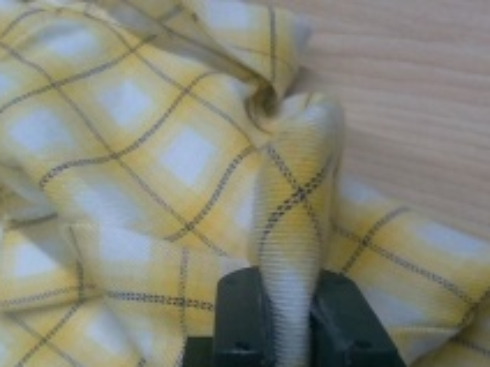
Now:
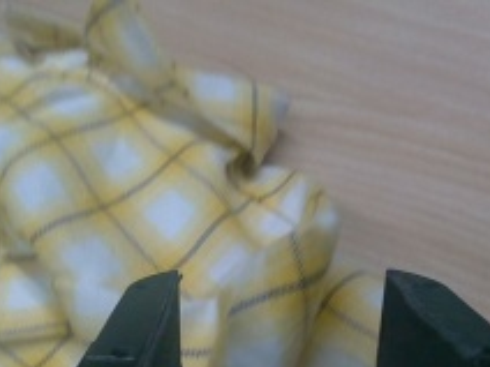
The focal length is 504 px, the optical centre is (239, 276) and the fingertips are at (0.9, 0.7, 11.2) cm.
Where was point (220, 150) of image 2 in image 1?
[237, 81]
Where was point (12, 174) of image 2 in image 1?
[10, 120]
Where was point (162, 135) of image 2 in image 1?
[172, 68]
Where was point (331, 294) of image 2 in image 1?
[374, 230]
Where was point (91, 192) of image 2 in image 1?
[100, 141]
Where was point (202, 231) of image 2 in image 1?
[223, 171]
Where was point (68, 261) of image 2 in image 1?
[83, 206]
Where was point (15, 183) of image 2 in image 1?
[13, 129]
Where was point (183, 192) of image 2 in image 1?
[200, 129]
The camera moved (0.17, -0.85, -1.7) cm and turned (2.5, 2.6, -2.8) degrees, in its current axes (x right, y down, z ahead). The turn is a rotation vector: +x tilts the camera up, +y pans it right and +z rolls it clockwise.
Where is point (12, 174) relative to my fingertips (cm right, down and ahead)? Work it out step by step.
Same point in image 1: (10, 120)
Lens distortion: small
Without the rotation = (10, 120) rotated by (-2.5, -2.6, 2.8) degrees = (-7, 129)
Parallax in y = 129 − 174 = -45 px
Pixels from centre = 129 − 276 = -147 px
Depth = (focal length × move down − pixels from centre × move ahead) ÷ parallax = (504 × (-0.85) − (-147) × (-1.7)) ÷ (-45) = (-428.4 − 249.9) ÷ (-45) = -678.3 ÷ (-45) = 15.1 cm
Right of the camera = (x − centre x) × depth ÷ focal length = (12 − 239) × 15.1 ÷ 504 = -6.8 cm
Down from the camera = (y − centre y) × depth ÷ focal length = (174 − 276) × 15.1 ÷ 504 = -3.1 cm
From the fingertips = (right, down, depth) − fingertips = (-6.8, -3.1, 15.1) − (0.9, 0.7, 11.2) = (-7.7, -3.8, 3.9) cm
Is that point where the fingertips would close? no
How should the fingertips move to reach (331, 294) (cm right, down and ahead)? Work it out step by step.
Same point in image 1: (374, 230)
Lens distortion: small
Without the rotation = (374, 230) rotated by (-2.5, -2.6, 2.8) degrees = (351, 258)
Parallax in y = 258 − 294 = -36 px
Pixels from centre = 258 − 276 = -18 px
Depth = (focal length × move down − pixels from centre × move ahead) ÷ parallax = (504 × (-0.85) − (-18) × (-1.7)) ÷ (-36) = (-428.4 − 30.6) ÷ (-36) = -459 ÷ (-36) = 12.8 cm
Right of the camera = (x − centre x) × depth ÷ focal length = (331 − 239) × 12.8 ÷ 504 = 2.3 cm
Down from the camera = (y − centre y) × depth ÷ focal length = (294 − 276) × 12.8 ÷ 504 = 0.5 cm
From the fingertips = (right, down, depth) − fingertips = (2.3, 0.5, 12.8) − (0.9, 0.7, 11.2) = (1.4, -0.2, 1.6) cm
Is that point where the fingertips would close? no
